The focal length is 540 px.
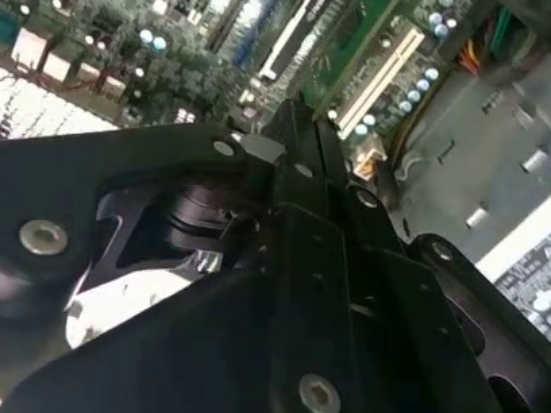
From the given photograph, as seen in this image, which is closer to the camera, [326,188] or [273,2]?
[326,188]

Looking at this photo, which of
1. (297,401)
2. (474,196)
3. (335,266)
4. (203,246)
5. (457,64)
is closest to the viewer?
(297,401)

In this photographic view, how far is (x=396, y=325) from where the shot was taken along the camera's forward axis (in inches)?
3.61

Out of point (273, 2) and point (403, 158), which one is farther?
point (403, 158)

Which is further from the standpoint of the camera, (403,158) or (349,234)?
(403,158)

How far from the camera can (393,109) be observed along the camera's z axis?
0.36 meters

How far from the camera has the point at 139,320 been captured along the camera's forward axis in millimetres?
74

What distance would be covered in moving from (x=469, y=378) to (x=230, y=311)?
3.7 cm

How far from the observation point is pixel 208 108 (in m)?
0.37

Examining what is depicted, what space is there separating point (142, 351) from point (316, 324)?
0.02 m

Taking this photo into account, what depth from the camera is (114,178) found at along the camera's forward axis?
91 mm

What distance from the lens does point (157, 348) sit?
2.81 inches

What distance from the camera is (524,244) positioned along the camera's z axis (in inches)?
9.48

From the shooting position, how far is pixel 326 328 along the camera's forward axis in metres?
0.08

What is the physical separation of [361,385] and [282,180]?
0.05 metres

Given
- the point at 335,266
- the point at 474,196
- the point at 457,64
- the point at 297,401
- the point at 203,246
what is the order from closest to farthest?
the point at 297,401, the point at 335,266, the point at 203,246, the point at 474,196, the point at 457,64

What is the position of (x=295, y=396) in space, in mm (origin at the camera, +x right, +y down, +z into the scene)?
(2, 23, 66)

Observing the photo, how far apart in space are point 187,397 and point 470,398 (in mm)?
40

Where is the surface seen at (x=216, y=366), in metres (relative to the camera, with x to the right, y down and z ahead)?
(-0.008, 0.021, 0.073)

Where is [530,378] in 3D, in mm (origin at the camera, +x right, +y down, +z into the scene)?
(48, 32, 103)

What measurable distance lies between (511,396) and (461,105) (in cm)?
24.2

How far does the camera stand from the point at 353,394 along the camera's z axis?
70mm

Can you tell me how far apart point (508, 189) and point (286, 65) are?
124 millimetres
